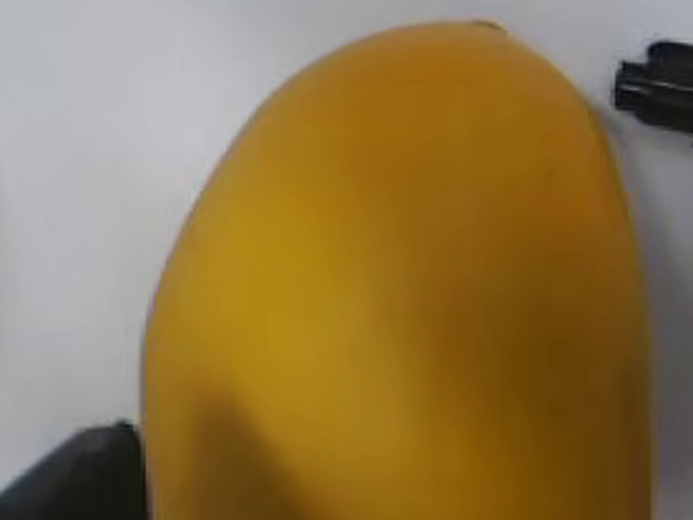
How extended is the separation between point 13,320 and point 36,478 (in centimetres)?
8.7

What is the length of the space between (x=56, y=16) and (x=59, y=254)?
36 millimetres

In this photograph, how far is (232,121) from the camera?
0.190 metres

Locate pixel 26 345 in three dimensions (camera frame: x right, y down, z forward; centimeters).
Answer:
(-4.7, 1.3, 19.2)

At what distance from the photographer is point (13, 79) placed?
193 mm

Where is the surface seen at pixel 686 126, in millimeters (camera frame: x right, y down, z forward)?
(51, -20, 180)

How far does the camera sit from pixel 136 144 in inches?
7.53

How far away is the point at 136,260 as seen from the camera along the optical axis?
191 millimetres

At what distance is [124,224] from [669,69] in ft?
0.280

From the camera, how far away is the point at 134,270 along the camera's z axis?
191 millimetres

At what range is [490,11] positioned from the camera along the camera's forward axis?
18.7 cm

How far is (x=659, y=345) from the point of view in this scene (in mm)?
183

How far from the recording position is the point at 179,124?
191mm

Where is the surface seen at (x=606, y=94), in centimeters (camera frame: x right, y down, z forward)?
(4.0, -2.5, 18.5)

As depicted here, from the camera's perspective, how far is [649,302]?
18.4 cm
